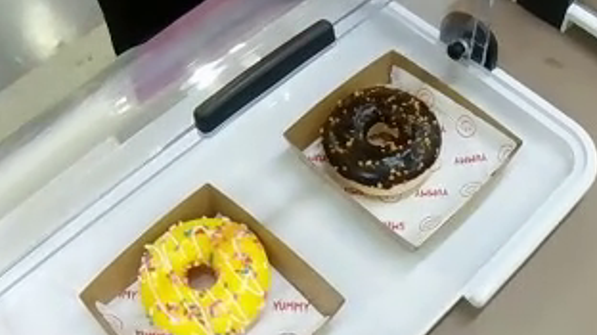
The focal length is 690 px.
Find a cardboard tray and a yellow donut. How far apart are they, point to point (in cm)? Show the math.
Cardboard tray: at (301, 134), depth ~ 54.7 cm
Yellow donut: at (199, 316), depth ~ 45.9 cm
Gap across the image ~ 14.4 cm
Depth gap = 54.7 - 45.9 = 8.8 cm
Total distance = sqrt(gap across the image**2 + depth gap**2) = sqrt(14.4**2 + 8.8**2) = 16.9 cm
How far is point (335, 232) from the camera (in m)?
0.526
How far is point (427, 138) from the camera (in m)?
0.533
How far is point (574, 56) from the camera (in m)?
0.618
